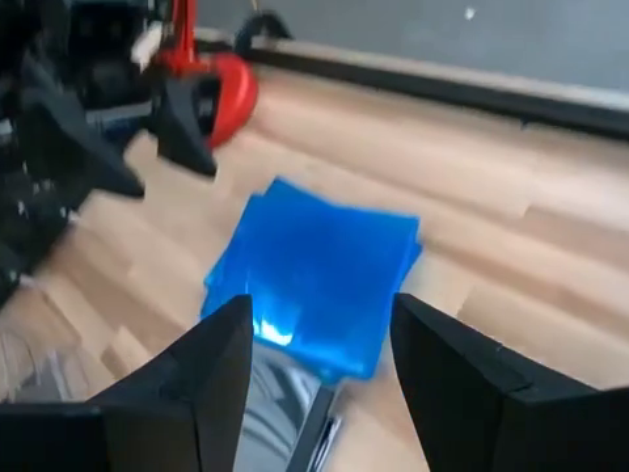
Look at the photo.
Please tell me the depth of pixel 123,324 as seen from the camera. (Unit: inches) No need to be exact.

It's roughly 18in from the lens.

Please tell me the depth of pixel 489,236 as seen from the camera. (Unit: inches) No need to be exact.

It's roughly 14in from the lens.

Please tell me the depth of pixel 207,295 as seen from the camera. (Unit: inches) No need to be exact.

It's roughly 15in from the lens.

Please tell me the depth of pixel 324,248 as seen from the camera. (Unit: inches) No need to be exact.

It's roughly 14in from the lens.

